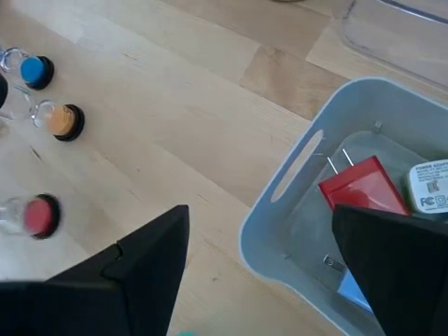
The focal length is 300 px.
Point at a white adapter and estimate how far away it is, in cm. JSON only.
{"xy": [439, 183], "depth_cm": 18.7}
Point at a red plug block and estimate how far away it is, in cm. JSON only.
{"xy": [364, 188], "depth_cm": 21.2}
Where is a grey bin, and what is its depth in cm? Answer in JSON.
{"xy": [294, 188], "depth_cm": 22.7}
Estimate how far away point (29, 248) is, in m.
0.356
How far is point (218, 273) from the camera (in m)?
0.271
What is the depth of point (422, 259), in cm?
6.6
